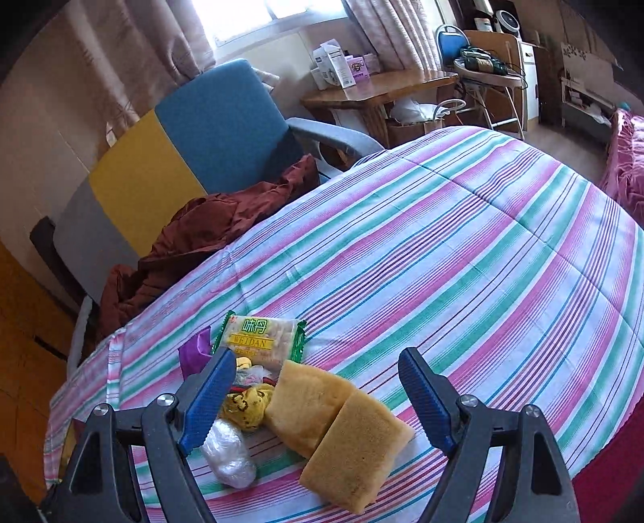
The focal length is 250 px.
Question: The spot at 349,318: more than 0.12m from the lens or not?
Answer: Yes.

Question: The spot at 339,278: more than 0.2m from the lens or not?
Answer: Yes.

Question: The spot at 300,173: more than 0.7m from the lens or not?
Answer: No.

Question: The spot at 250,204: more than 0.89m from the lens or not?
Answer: No.

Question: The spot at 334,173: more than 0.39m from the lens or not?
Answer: Yes.

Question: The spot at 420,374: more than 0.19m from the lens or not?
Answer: No.

